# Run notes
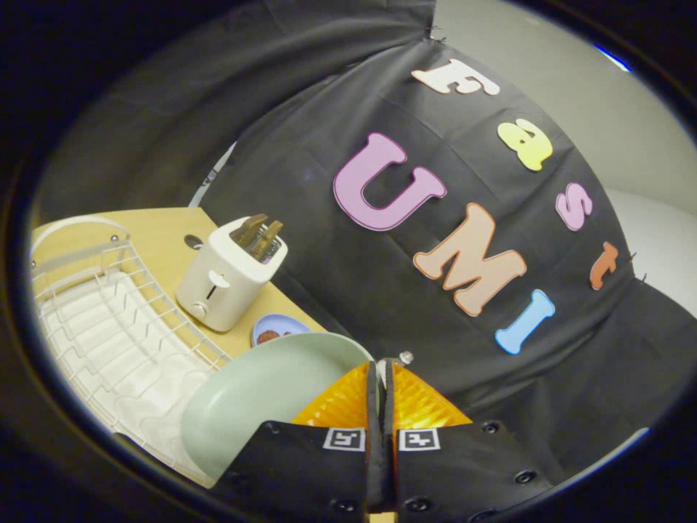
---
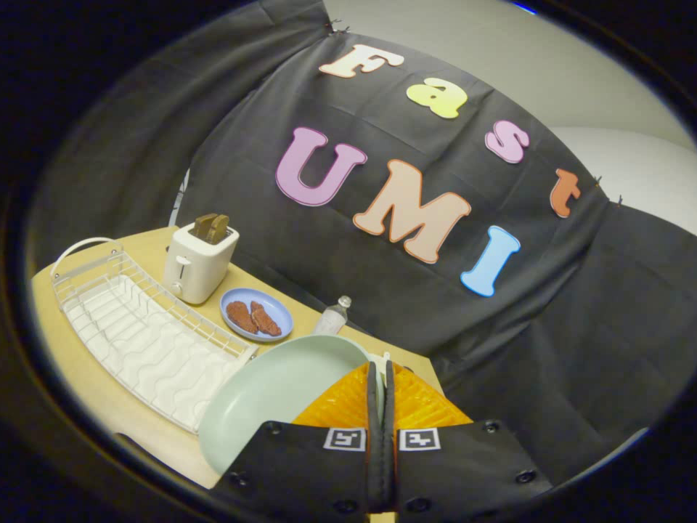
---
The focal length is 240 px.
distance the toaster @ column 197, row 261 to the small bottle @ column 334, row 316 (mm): 356
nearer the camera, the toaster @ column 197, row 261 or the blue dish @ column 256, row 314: toaster
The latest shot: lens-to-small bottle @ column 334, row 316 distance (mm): 552
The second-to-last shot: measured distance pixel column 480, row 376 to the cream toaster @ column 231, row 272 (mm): 952
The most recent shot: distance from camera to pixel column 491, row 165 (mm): 718
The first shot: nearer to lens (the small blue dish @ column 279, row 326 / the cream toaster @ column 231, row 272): cream toaster
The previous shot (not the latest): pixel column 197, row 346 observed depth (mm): 303
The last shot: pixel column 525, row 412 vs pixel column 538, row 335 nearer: pixel column 525, row 412
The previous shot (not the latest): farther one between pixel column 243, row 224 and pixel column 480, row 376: pixel column 480, row 376
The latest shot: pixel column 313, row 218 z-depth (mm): 834
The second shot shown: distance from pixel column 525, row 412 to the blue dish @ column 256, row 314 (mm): 1114
